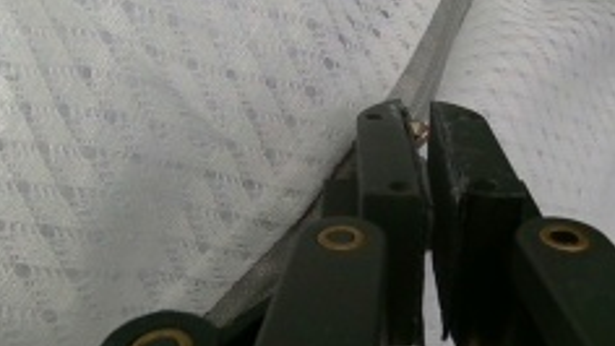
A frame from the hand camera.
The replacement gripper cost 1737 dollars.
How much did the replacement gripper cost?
The replacement gripper cost 1737 dollars.
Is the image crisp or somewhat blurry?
The image is somewhat blurry and low in detail.
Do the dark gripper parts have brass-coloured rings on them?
Yes, there are brass-coloured rings on the dark gripper parts.
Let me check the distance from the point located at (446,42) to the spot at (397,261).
101 mm
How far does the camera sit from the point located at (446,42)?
162 mm
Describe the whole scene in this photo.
A dark gripper reaches in from the bottom of the view, with its two jaws close together near a small shiny, gold-toned piece. Behind it is pale fabric with a pattern of small holes, crossed diagonally by a grey strip.
